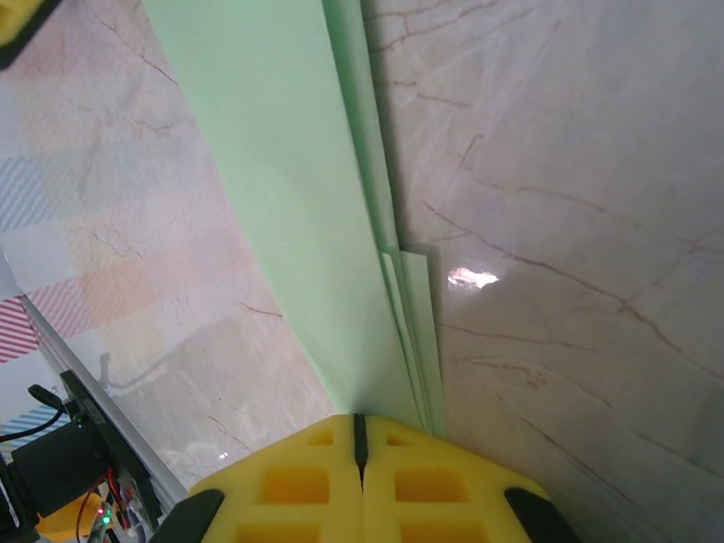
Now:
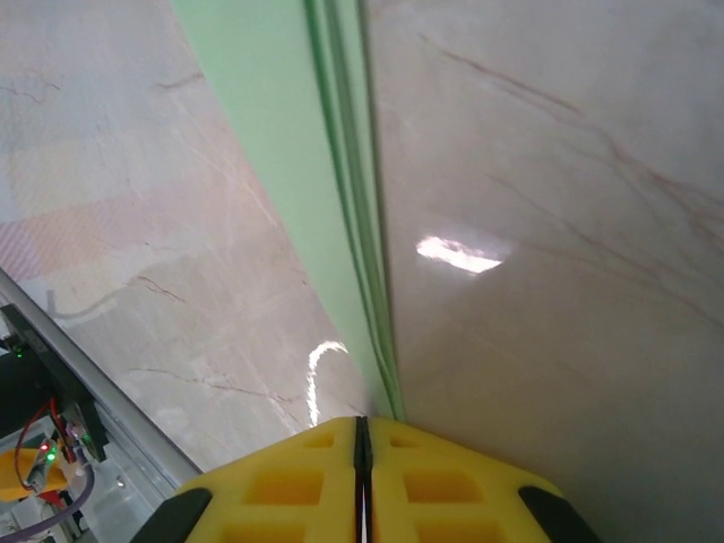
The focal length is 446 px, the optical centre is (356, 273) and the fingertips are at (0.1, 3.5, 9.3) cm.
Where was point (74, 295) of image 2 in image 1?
[126, 361]
